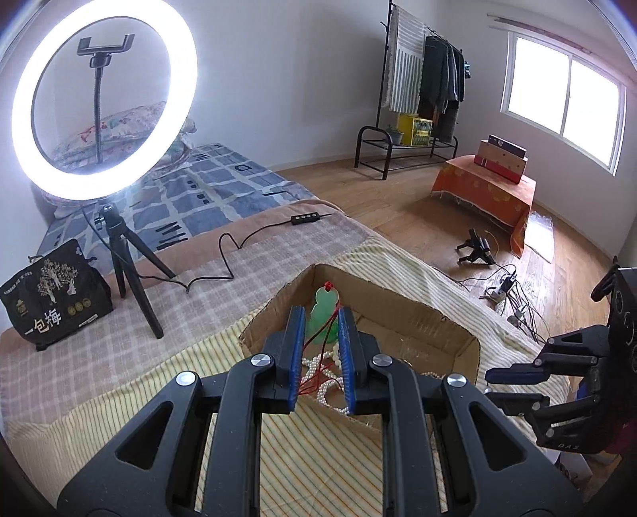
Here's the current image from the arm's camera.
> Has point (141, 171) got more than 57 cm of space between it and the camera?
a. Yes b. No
b.
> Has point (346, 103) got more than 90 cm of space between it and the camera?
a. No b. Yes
b.
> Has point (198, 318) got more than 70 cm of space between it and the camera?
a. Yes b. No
b.
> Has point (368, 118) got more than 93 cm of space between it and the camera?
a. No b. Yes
b.
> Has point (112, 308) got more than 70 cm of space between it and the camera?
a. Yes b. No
b.
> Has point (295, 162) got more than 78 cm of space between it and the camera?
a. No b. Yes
b.
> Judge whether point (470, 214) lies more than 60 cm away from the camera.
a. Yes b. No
a.
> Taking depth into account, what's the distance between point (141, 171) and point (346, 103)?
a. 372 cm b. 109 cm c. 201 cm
c.
